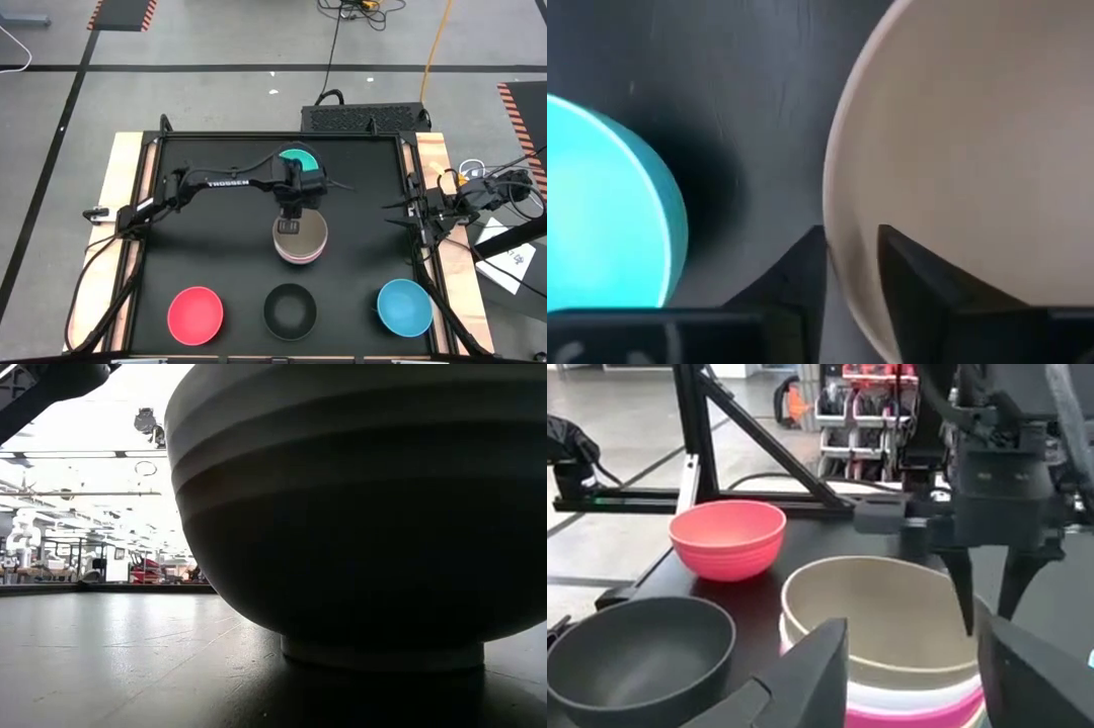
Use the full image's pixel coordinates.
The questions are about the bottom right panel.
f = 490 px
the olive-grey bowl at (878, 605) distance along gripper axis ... 266 mm
